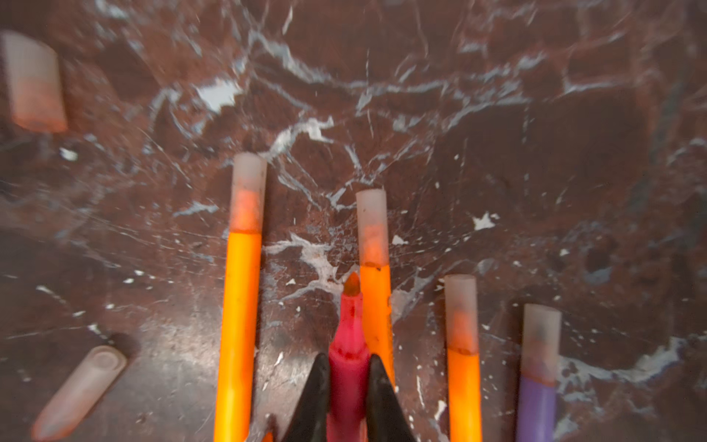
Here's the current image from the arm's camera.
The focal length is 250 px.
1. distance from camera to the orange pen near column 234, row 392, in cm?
Maybe 11.5 centimeters.
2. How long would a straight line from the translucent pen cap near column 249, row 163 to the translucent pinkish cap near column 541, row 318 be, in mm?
Somewhere around 168 millimeters.
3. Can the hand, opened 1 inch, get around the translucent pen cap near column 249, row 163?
Yep
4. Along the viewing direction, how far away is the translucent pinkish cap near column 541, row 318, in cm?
Somewhere near 13.2 centimeters.
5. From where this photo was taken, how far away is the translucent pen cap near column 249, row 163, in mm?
Roughly 119 millimeters.
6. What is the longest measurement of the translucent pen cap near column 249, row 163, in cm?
3.5 centimeters.
